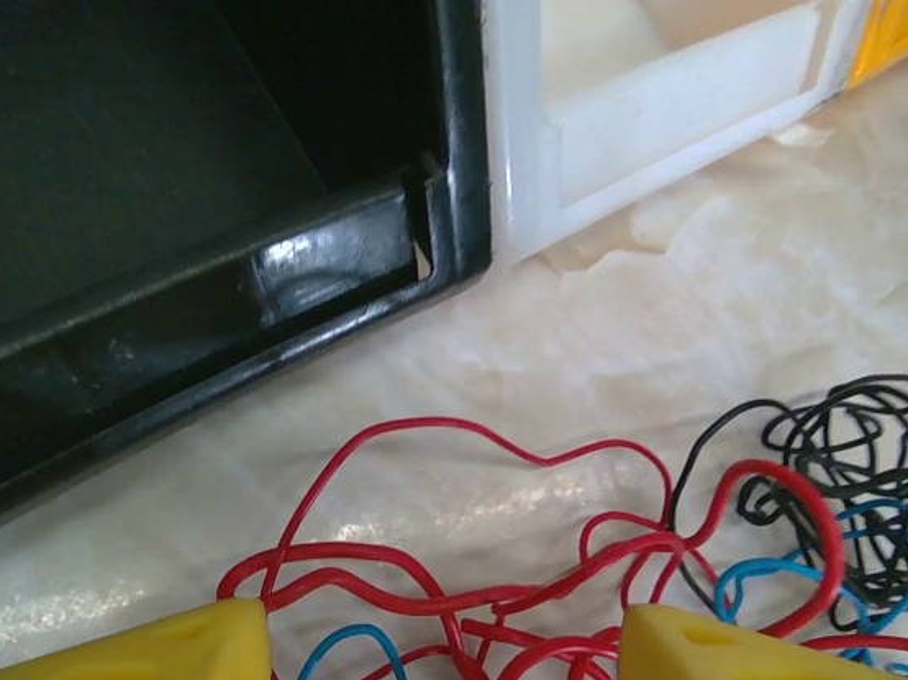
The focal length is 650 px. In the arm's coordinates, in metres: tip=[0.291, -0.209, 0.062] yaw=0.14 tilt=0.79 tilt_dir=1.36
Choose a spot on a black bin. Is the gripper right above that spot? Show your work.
Black bin: at (336, 279)
Going straight down, the gripper lands at: (375, 618)
Error right in the image ≈ -0.017 m
Error up in the image ≈ 0.058 m
Image right, in the arm's axes = (cos(yaw), sin(yaw)) = (cos(0.14), sin(0.14)) = (0.990, 0.140)
Image up, in the arm's axes = (-sin(yaw), cos(yaw)) = (-0.140, 0.990)
Move = error right · image right + error up · image up = -0.017 · (0.990, 0.140) + 0.058 · (-0.140, 0.990) = (-0.025, 0.055) m
Goal = tip + move = (0.291, -0.209) + (-0.025, 0.055) = (0.266, -0.154) m
Length of the move = √((-0.025)² + 0.055²) = 0.060 m
Lined up (within 0.02 m)? 0.060 ≥ 0.02, so no
